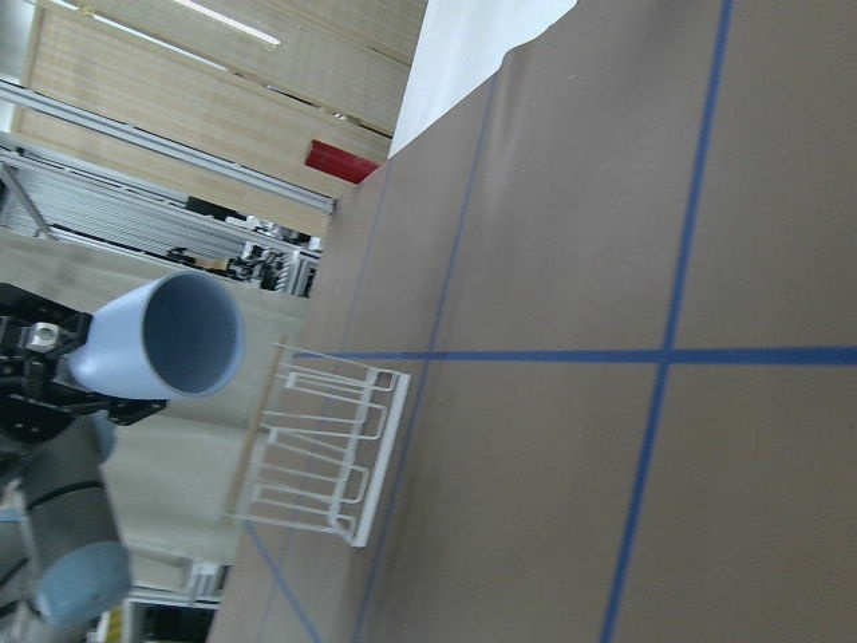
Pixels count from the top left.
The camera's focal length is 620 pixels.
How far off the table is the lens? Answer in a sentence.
The camera is at 319 millimeters.
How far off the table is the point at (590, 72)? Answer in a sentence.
It's 0 millimeters up.
